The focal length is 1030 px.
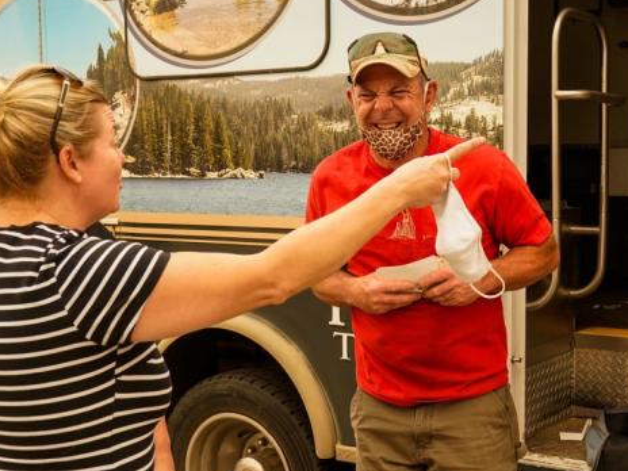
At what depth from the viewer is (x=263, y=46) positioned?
3.73 m

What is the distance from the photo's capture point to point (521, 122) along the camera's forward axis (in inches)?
124

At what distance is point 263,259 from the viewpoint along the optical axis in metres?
1.68

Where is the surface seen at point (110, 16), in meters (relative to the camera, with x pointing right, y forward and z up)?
(-0.79, 4.21, 0.85)

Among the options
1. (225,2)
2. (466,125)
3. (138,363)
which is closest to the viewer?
(138,363)

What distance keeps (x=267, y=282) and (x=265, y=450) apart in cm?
248

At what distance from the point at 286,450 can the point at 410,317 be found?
1.29 metres

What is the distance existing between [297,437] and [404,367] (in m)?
1.14

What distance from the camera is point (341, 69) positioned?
3510mm

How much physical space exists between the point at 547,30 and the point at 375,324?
3.50m

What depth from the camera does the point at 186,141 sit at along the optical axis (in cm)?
401

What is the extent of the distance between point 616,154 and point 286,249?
4.65 meters

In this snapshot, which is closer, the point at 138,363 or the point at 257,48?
the point at 138,363

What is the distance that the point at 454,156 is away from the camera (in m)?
2.05

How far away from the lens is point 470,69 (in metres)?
3.20

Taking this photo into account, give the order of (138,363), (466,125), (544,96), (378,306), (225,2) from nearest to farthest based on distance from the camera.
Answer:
(138,363)
(378,306)
(466,125)
(225,2)
(544,96)

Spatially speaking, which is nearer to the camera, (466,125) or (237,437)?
(466,125)

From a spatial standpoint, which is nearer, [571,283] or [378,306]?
[378,306]

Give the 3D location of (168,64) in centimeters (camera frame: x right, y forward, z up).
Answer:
(-54, 404, 65)

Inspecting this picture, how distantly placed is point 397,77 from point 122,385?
1.34 m

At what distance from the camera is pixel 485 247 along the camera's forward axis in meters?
2.80

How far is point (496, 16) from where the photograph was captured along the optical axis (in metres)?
3.13

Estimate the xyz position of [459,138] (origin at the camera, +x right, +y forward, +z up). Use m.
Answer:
(0.45, 3.15, 0.30)
